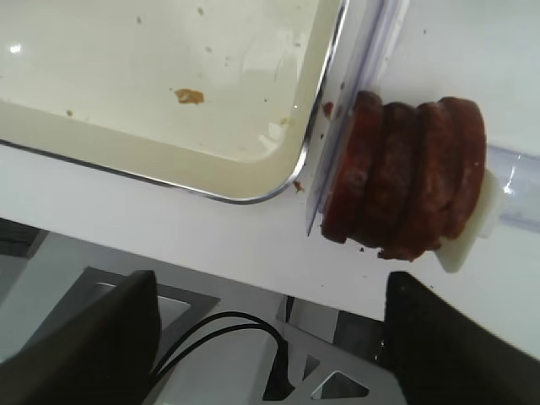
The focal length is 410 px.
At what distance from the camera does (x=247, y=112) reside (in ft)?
0.63

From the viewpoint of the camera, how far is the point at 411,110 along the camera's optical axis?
0.486 feet

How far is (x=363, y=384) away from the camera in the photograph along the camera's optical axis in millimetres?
303

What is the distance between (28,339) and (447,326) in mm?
419

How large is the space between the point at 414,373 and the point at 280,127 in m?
0.12

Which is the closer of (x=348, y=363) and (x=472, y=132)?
(x=472, y=132)

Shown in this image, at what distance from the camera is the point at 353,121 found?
14.6 cm

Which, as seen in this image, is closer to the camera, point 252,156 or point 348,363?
point 252,156

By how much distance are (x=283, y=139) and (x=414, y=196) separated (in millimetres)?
77

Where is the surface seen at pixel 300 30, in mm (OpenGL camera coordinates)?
(12, 67, -175)

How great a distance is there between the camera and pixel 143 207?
222 mm

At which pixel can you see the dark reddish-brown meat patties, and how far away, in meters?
(405, 175), 0.137 meters

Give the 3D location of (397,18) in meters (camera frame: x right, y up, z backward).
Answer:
(0.052, 0.071, -0.171)

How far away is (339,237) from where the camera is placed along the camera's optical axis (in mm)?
152

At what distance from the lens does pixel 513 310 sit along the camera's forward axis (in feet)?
0.73

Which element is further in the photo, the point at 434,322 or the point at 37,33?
the point at 37,33

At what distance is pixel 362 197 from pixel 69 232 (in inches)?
6.82

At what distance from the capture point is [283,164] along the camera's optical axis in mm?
191
